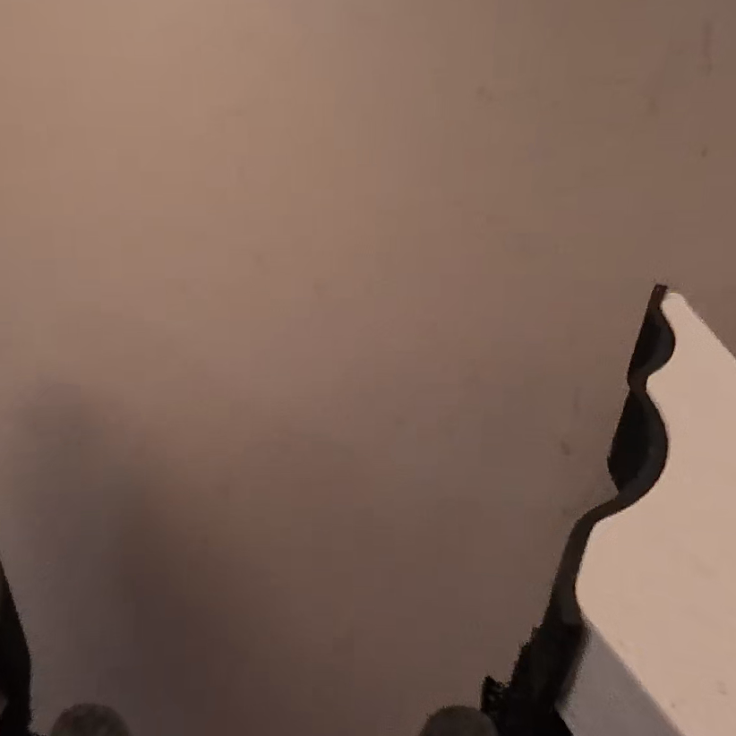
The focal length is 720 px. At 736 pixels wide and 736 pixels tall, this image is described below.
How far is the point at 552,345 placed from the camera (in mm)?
177

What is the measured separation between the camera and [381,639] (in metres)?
0.165

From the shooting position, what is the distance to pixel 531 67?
18.8 cm

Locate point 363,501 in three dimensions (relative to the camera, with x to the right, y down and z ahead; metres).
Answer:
(-0.002, 0.031, 0.169)

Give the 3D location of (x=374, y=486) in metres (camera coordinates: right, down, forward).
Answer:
(0.000, 0.027, 0.170)

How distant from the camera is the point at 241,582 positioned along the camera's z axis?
164mm

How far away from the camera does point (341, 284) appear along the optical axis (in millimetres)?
176

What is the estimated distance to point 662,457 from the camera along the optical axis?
92 mm

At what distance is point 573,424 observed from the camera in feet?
0.574

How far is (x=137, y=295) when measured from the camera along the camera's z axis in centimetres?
17.2

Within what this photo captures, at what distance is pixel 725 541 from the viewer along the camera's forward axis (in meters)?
0.082
